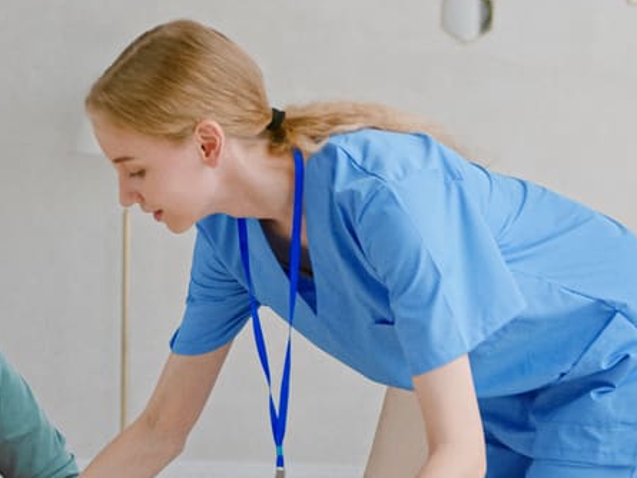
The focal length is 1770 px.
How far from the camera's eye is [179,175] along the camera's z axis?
1908mm

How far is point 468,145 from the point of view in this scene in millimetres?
2247

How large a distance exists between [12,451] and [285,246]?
79 centimetres

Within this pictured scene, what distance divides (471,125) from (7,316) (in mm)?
1914

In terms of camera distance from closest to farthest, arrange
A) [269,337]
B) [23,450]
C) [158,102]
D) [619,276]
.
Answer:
[158,102] → [619,276] → [23,450] → [269,337]

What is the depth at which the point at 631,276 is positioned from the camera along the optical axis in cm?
223

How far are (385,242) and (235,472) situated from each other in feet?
15.9

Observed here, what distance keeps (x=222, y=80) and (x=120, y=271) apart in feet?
16.0

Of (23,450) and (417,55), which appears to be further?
(417,55)

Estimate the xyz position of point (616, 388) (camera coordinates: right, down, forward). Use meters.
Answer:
(0.36, 0.18, 2.16)

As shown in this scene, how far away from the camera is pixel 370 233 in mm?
1877

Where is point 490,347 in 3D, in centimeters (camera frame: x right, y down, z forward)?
(20, 13, 211)

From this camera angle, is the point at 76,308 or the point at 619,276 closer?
the point at 619,276

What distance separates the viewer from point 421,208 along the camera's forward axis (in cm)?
188

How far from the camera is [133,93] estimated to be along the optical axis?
188cm

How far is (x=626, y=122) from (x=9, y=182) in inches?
92.0

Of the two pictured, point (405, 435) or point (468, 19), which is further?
point (468, 19)

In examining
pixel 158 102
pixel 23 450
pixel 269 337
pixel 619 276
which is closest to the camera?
pixel 158 102

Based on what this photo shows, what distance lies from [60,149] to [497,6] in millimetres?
1736

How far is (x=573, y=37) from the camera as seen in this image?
258 inches

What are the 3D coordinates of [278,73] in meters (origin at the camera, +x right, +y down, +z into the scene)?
(-0.15, -0.62, 6.66)

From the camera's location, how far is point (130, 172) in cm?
192

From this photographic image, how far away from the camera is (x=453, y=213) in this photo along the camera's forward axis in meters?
1.92
